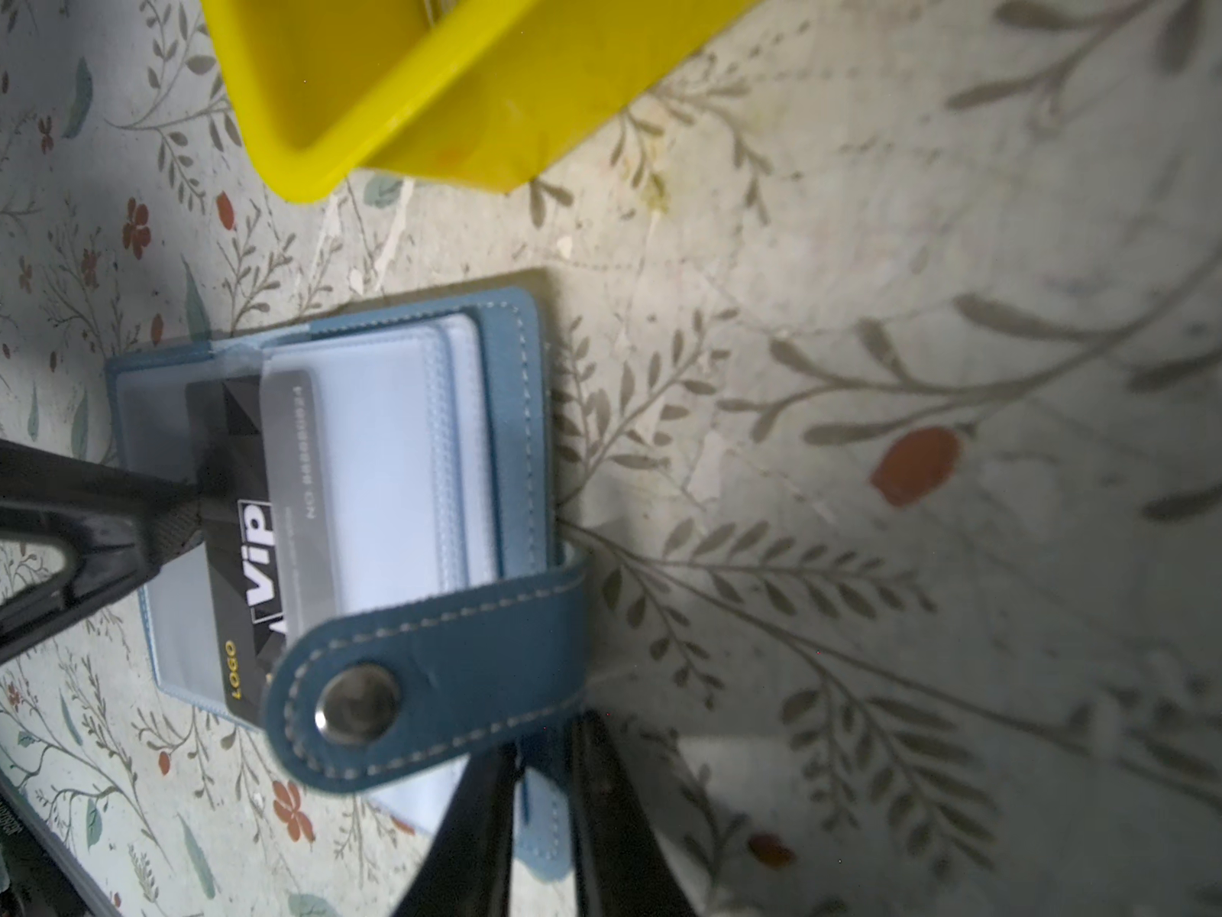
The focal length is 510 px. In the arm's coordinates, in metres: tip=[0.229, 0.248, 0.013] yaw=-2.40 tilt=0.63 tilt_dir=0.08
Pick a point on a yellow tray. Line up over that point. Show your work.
Yellow tray: pixel (460, 74)
Going straight down, the gripper lands at: (551, 743)
Offset right in the picture ≈ 0.012 m, after correcting for the viewing angle (in raw pixels, the point is left of the landing spot)
Offset up in the picture ≈ 0.087 m
Picture right, in the arm's axes = (cos(yaw), sin(yaw)) = (cos(-2.40), sin(-2.40)) = (-0.737, -0.675)
Picture up, in the arm's axes = (-sin(yaw), cos(yaw)) = (0.675, -0.737)
Move = offset right · picture right + offset up · picture up = 0.012 · (-0.737, -0.675) + 0.087 · (0.675, -0.737) = (0.050, -0.072) m
Target = tip + move = (0.229, 0.248) + (0.050, -0.072) = (0.279, 0.176) m
Distance to move = √(0.050² + (-0.072)²) = 0.088 m
Lined up to begin with (within 0.02 m)? 0.088 ≥ 0.02, so no
